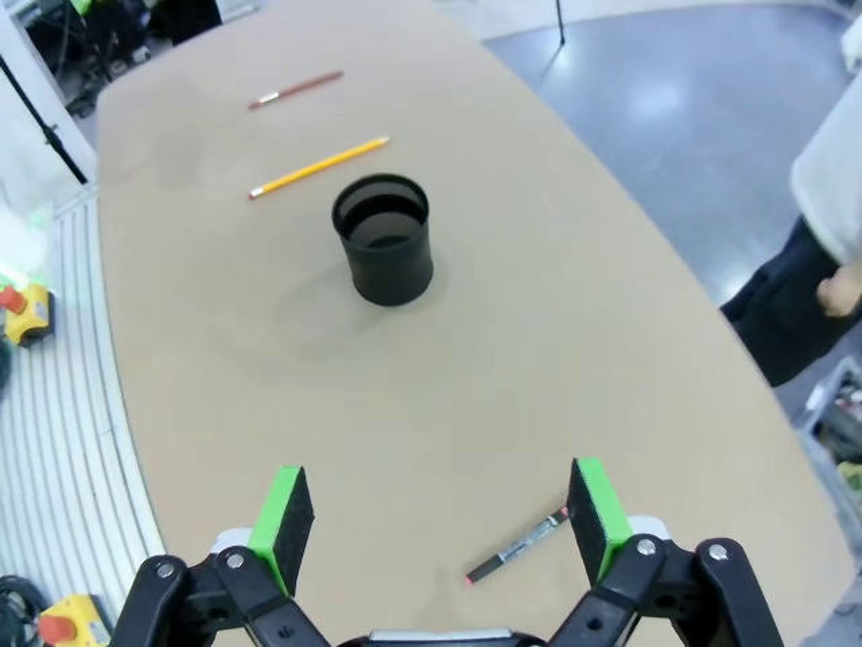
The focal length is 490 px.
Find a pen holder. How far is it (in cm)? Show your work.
Position in the image: (381, 212)
Opposite edges: (377, 174), (387, 304)
Size in pixels = √((387 - 377)² + (304 - 174)²) = 130 px
True size ≈ 12.3 cm
Distance = focal length · true size / size in pixels = 490 · 12.3 / 130 = 46.4 cm
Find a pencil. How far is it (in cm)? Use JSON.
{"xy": [372, 144], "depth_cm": 55.4}
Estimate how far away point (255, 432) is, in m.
0.430
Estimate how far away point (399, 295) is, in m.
0.460
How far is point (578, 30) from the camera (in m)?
2.161
